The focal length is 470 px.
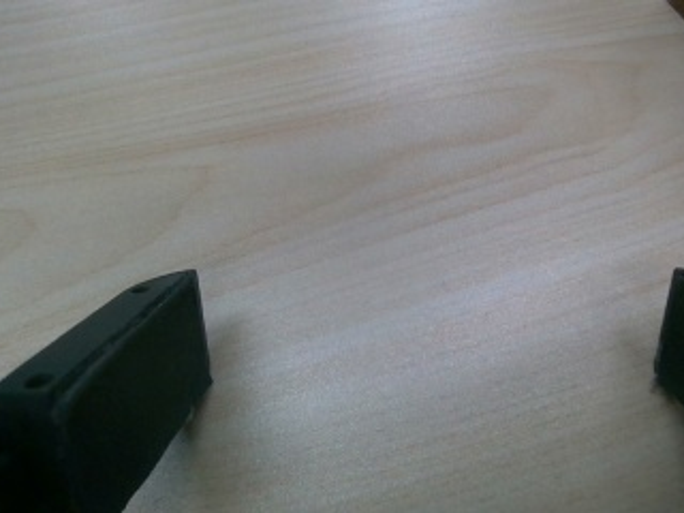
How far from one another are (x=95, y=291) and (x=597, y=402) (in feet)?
0.38

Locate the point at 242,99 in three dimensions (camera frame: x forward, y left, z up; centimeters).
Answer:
(13.8, 2.9, 4.6)

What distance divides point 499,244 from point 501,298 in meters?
0.01

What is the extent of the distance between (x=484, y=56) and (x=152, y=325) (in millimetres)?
122

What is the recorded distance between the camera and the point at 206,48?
0.15m

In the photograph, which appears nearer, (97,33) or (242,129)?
(242,129)

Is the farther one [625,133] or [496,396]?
[625,133]

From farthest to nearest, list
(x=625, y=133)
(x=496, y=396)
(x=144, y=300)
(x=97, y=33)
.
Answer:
(x=97, y=33), (x=625, y=133), (x=496, y=396), (x=144, y=300)

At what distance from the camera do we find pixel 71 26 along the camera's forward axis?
0.516 ft

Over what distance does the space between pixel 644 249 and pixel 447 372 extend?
0.190 ft

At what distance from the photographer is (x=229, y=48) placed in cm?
14.8

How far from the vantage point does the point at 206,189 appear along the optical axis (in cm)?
12.5

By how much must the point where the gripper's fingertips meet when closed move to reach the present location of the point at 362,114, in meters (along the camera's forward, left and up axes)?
(0.020, 0.014, 0.048)

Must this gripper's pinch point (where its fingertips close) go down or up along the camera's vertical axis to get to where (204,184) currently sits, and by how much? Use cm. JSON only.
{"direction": "up", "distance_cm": 2.6}

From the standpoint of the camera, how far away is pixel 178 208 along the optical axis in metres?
0.12

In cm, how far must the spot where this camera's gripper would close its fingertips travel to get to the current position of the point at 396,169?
3.3

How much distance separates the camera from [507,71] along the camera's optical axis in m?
0.14

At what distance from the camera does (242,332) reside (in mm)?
107

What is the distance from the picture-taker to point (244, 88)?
0.14 meters

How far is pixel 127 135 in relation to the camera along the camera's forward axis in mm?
135

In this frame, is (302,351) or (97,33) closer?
(302,351)

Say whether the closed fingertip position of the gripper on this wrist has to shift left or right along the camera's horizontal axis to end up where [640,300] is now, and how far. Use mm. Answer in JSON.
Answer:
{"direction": "right", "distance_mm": 48}

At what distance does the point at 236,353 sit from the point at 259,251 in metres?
0.03

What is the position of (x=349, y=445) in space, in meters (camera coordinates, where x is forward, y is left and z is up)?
(0.094, -0.002, -0.038)

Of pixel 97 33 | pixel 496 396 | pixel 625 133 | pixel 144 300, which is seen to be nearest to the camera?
pixel 144 300

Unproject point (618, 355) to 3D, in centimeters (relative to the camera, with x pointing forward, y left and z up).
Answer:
(9.6, -6.0, -2.2)

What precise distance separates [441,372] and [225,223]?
64 millimetres
